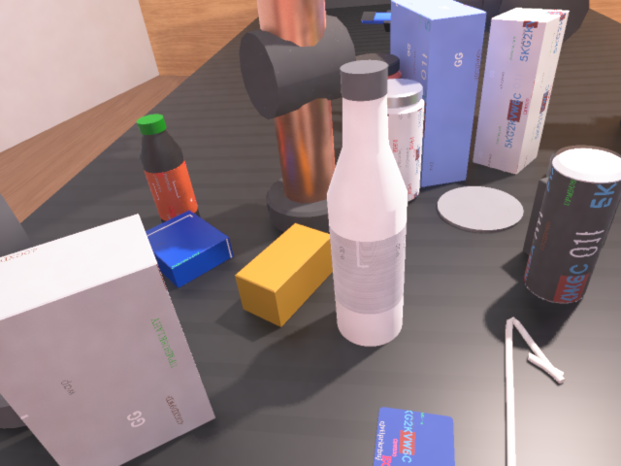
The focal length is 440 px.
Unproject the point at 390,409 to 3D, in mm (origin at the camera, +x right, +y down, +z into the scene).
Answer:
(61, 134, 339)

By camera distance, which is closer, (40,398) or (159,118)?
(40,398)

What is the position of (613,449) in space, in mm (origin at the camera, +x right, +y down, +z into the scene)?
(205, 147, 300)

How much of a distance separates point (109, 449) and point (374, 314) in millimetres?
218

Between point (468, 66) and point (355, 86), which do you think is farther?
point (468, 66)

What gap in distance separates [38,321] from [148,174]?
31.3cm

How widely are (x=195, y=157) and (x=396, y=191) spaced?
0.511 metres

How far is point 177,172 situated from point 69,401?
0.311 m

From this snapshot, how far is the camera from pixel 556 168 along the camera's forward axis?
0.354 meters

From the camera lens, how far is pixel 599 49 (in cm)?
102.2

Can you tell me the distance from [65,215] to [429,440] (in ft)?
1.839

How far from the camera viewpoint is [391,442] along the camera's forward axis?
0.318m

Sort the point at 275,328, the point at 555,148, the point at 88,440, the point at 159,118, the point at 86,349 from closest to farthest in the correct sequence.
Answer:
the point at 86,349 < the point at 88,440 < the point at 275,328 < the point at 159,118 < the point at 555,148

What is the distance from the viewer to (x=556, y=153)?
0.569 m

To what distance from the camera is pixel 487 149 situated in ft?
2.025

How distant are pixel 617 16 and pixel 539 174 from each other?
2.294m

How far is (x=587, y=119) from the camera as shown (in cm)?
72.4

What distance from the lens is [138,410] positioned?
12.00 inches

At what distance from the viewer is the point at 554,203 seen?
1.191 feet

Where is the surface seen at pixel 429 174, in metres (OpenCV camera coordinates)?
(0.158, -0.078, 0.590)

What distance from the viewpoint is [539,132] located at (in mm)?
607

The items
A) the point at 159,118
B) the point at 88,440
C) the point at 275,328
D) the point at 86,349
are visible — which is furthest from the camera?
the point at 159,118
